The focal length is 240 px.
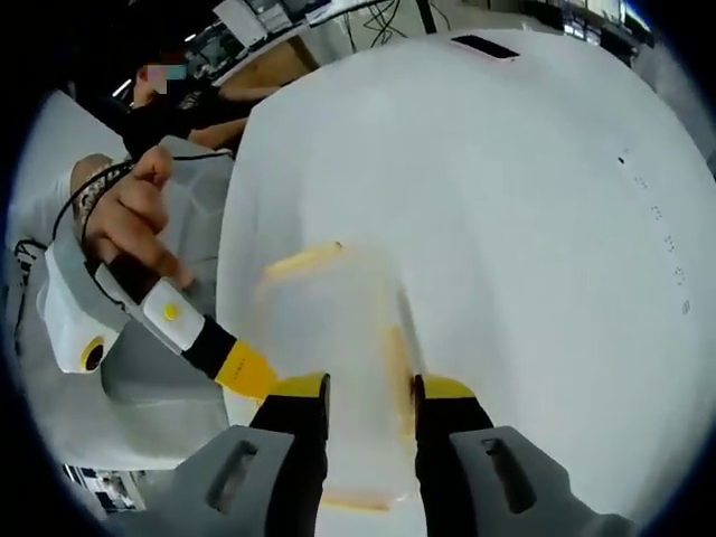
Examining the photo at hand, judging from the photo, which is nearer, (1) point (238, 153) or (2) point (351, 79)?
(2) point (351, 79)

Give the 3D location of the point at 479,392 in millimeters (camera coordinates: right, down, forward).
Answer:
(91, 96, 157)

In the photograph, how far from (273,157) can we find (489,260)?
1.121 feet

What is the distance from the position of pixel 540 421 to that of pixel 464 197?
21.8 centimetres

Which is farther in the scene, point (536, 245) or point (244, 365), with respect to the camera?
point (536, 245)

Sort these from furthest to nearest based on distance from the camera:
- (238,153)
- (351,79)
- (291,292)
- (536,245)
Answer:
(238,153) > (351,79) > (291,292) > (536,245)

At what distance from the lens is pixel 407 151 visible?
0.796ft

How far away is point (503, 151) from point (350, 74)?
1.146ft

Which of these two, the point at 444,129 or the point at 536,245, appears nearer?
the point at 536,245

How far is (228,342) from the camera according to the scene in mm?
95

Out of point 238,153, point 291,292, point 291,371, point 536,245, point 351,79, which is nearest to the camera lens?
point 536,245

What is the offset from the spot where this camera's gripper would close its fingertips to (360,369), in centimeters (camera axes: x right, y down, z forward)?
(-1.6, 3.0, 6.7)

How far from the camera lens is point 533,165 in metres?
0.188

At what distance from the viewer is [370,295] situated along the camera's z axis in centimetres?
21.1

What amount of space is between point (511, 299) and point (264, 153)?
410mm

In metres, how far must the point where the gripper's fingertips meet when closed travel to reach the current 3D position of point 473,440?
0.075

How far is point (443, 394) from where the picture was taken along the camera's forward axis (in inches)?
3.54

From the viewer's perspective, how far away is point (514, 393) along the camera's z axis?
146 mm

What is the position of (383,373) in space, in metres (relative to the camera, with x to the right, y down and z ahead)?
(0.014, 0.086, 0.188)

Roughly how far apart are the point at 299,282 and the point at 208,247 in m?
0.236

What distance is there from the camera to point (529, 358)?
15.0 cm

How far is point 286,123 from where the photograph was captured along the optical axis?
353 mm

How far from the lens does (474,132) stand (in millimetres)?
221

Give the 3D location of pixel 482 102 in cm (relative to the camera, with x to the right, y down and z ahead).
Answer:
(15.7, -22.9, 23.0)

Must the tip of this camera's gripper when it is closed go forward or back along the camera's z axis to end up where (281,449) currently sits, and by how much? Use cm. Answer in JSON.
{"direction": "back", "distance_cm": 7.9}

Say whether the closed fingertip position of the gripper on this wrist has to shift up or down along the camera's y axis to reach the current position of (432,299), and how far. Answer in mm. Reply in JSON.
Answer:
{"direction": "up", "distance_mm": 33}

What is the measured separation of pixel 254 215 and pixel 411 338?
261 mm
